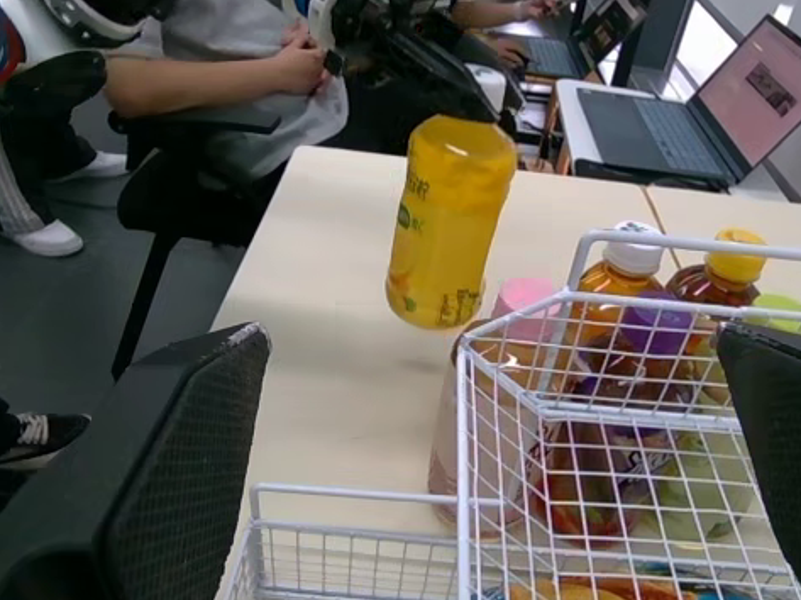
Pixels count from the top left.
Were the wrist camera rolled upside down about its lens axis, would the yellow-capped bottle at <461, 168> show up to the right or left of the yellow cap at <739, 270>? Right
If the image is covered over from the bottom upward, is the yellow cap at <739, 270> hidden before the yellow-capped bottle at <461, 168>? Yes
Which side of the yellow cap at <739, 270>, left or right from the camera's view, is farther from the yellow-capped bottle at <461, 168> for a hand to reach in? Right
